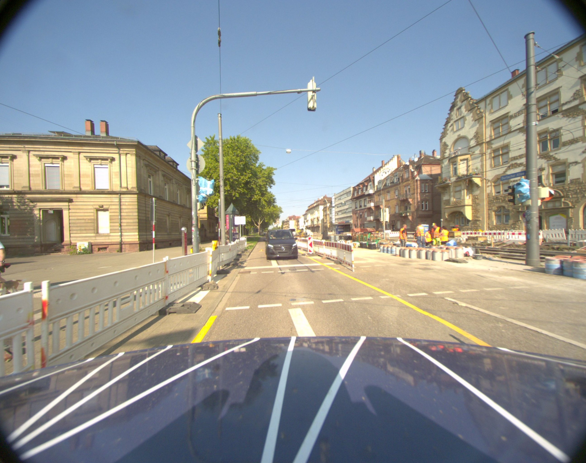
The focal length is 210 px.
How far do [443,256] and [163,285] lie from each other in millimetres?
11075

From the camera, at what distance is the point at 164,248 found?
74.6 feet

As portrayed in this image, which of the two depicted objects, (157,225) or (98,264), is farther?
(157,225)

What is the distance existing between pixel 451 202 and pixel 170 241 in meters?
39.2

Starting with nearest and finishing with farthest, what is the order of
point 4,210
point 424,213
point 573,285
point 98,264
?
1. point 573,285
2. point 98,264
3. point 4,210
4. point 424,213

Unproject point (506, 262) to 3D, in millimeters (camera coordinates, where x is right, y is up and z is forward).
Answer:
(10705, -1428, 10345)

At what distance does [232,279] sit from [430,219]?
142 feet

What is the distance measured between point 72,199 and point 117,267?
13.0 metres

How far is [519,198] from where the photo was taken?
7.61 metres

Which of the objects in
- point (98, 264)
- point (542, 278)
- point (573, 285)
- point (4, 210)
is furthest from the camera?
point (4, 210)

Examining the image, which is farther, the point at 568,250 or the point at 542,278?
the point at 568,250

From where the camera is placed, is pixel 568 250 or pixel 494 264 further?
pixel 568 250

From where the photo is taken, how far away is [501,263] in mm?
9251

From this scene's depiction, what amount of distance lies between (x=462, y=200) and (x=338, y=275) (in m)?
31.1

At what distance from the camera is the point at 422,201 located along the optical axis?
39.2m

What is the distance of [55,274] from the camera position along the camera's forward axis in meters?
9.05

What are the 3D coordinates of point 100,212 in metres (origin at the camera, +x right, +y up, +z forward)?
(-17.07, 1.91, 18.14)

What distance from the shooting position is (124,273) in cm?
880

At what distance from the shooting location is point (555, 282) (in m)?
6.18

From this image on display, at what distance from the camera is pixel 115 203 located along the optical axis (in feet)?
59.2

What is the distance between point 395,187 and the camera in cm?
4580

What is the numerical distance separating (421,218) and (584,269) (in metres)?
38.1

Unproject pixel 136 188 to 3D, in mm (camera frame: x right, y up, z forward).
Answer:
(-14034, 4044, 18287)
